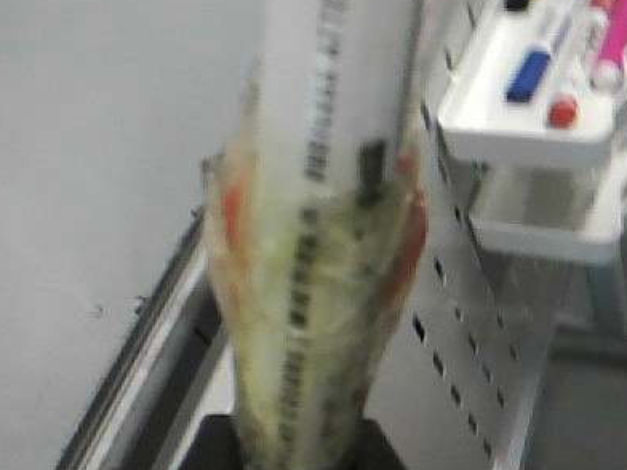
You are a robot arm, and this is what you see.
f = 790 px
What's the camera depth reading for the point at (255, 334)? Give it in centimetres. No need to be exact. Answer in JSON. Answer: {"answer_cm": 8}
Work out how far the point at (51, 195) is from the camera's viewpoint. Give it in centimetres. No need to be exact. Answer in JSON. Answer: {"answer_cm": 18}
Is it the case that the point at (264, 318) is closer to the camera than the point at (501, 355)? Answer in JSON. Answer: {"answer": true}
